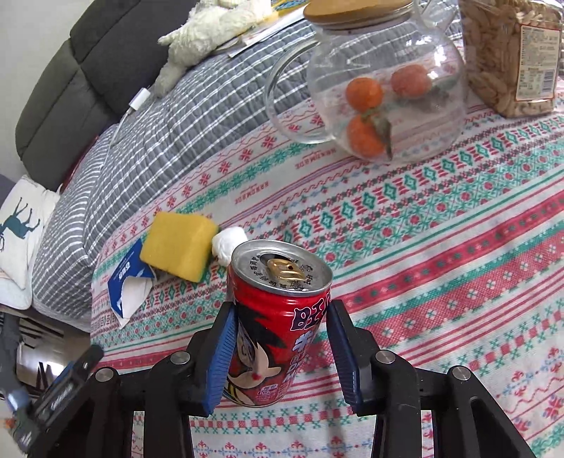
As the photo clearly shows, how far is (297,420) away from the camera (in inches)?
5.37

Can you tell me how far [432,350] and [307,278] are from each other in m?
0.095

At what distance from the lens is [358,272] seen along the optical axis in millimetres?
162

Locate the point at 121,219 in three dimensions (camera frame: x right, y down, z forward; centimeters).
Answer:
(-29.2, -2.8, 38.0)

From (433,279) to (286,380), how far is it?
0.351 feet

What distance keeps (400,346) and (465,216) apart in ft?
0.322

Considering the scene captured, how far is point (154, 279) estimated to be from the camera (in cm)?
27.6

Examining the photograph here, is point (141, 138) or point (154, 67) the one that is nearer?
point (141, 138)

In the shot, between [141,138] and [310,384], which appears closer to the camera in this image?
[310,384]

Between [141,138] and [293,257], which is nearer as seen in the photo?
[293,257]

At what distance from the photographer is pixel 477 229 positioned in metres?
0.129

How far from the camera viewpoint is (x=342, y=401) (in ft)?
0.424

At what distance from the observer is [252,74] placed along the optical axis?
0.884 ft

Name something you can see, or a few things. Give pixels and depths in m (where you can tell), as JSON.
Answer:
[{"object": "red drink can", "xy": [279, 323], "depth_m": 0.094}, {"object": "crumpled white tissue ball", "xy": [229, 242]}, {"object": "round glass jug", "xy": [384, 88]}]

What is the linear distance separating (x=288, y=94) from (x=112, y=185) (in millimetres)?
352

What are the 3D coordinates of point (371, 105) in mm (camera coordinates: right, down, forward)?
(60, -87, 142)

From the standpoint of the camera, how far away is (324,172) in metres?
0.211

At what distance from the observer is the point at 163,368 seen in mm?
63
